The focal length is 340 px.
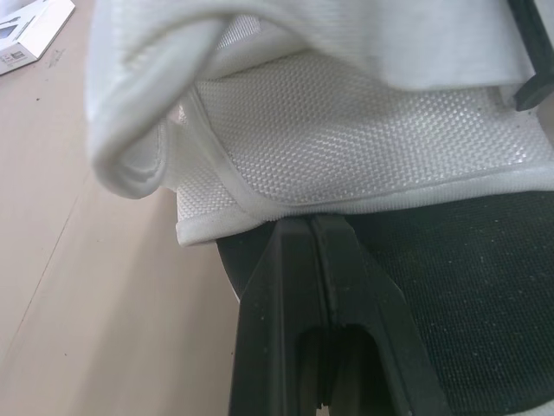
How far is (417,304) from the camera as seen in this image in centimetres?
8.2

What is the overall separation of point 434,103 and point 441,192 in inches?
0.87

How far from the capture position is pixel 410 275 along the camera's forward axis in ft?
0.275

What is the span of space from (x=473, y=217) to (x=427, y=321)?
2.9cm

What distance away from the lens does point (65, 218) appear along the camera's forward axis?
20.9 centimetres

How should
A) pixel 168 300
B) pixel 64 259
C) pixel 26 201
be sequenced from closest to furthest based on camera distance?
pixel 168 300 < pixel 64 259 < pixel 26 201

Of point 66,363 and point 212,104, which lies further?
point 66,363

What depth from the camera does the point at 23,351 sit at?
0.537 ft

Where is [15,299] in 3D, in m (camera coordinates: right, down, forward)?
(-0.148, 0.051, 0.189)

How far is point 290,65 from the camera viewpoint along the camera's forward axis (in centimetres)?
9.4

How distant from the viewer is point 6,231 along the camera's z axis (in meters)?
0.235

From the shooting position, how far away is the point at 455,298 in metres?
0.080

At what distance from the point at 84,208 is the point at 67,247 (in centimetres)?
2.6

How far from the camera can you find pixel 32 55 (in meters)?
0.404

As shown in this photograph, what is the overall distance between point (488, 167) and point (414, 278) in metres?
0.033

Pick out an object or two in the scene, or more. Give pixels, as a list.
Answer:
- white mesh (346,130)

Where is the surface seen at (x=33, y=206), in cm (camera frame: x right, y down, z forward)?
(-17.2, -0.1, 23.6)

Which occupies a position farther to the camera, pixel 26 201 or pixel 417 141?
pixel 26 201
